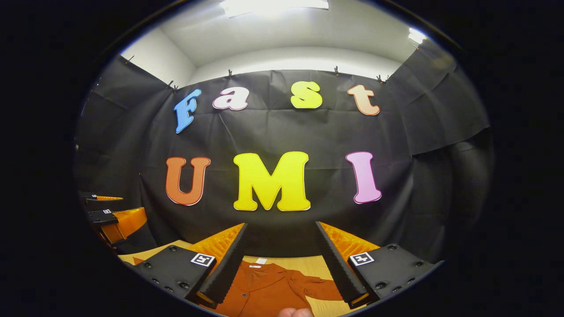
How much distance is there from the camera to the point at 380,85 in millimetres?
757

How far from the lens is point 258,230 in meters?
0.59

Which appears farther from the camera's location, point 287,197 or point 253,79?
point 253,79

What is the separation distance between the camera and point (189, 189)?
617 millimetres

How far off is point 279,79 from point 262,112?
0.33 metres

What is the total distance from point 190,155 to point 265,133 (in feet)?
1.47

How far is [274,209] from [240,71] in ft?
3.58

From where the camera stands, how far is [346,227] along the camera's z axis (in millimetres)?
598

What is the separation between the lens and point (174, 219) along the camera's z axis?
587 mm

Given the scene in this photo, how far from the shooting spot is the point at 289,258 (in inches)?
24.05

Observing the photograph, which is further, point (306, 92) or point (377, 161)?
point (306, 92)

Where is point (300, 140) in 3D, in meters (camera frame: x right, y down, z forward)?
(0.088, -0.124, 0.690)

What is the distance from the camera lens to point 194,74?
1.24 metres

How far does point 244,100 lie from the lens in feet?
2.46

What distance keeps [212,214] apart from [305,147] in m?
0.61

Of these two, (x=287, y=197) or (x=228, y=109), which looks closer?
(x=287, y=197)

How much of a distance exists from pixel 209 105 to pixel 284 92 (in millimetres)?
490

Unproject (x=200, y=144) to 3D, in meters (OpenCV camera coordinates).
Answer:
(-0.457, -0.113, 0.680)

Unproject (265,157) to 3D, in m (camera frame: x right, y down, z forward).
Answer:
(-0.082, -0.025, 0.669)

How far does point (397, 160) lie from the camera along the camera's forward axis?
0.62 m

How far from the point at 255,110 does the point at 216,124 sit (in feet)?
0.79
